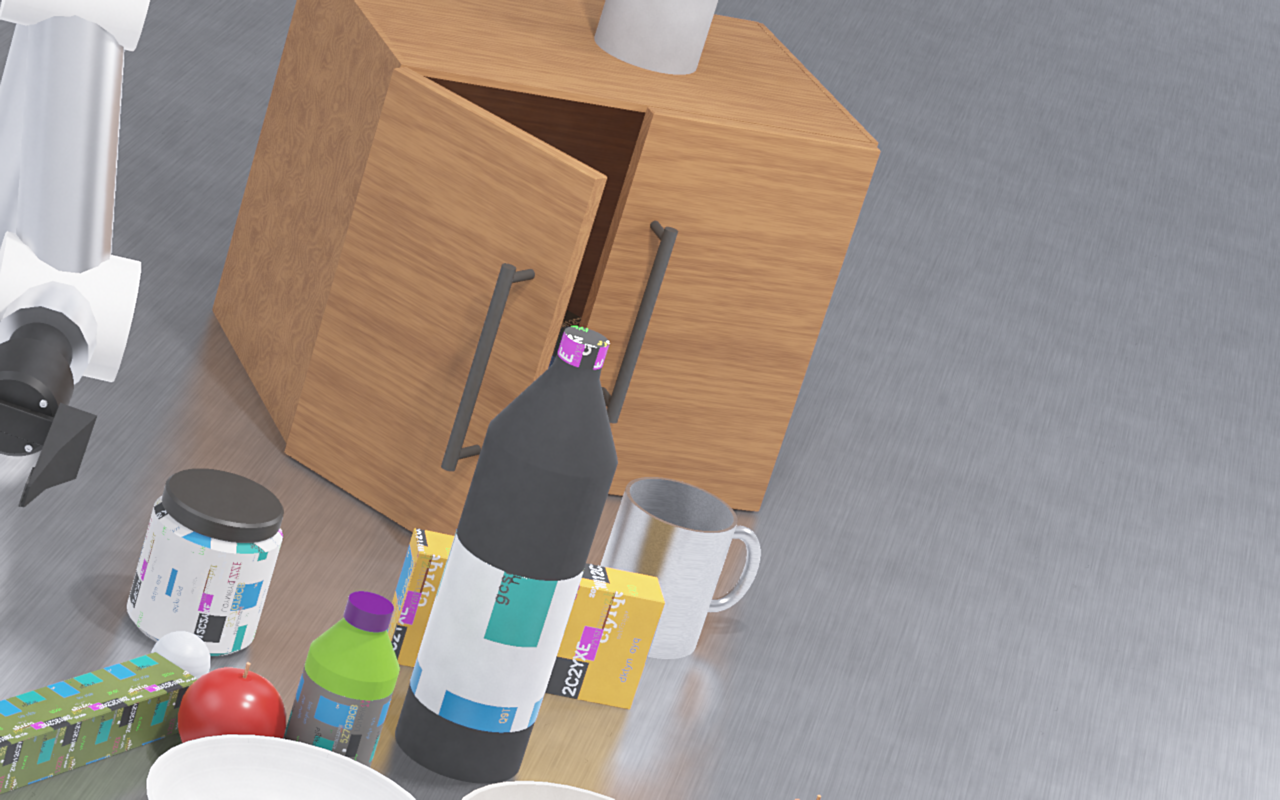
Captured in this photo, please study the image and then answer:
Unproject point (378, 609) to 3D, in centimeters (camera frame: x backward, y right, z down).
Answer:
(-246.8, -16.6, 13.3)

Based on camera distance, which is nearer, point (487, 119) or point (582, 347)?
point (582, 347)

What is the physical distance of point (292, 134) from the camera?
3065 millimetres

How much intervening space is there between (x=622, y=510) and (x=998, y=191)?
4.542 ft

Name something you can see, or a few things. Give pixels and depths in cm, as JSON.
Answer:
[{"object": "bottle", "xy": [347, 682], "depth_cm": 246.2}]

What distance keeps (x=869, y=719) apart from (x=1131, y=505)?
2.048 feet

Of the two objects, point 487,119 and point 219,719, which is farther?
point 487,119

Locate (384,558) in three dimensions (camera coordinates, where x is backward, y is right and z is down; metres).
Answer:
(-2.859, -0.188, 0.116)

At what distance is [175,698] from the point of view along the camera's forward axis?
8.218 ft

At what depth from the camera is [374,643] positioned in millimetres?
2468

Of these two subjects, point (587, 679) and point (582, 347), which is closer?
point (582, 347)

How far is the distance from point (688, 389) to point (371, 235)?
31.4 cm

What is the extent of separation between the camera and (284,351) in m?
3.023

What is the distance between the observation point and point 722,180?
2985 mm

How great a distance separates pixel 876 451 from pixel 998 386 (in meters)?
0.274

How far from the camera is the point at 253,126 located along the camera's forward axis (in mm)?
3626

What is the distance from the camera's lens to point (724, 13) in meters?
4.433

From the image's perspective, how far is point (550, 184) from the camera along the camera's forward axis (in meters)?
2.786
